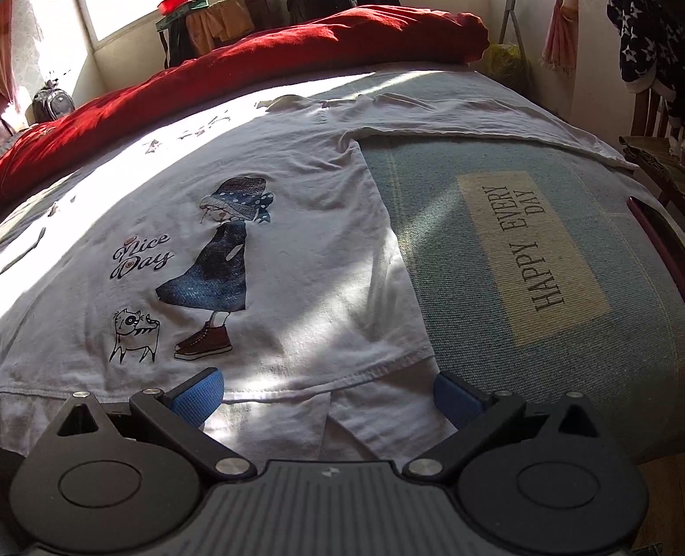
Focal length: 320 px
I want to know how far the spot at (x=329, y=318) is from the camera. Maybe 18 centimetres.
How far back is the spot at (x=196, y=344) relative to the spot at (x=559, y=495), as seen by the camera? The spot at (x=196, y=344) sits 14 centimetres further back.
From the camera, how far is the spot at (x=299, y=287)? It's roughly 20 centimetres from the lens.
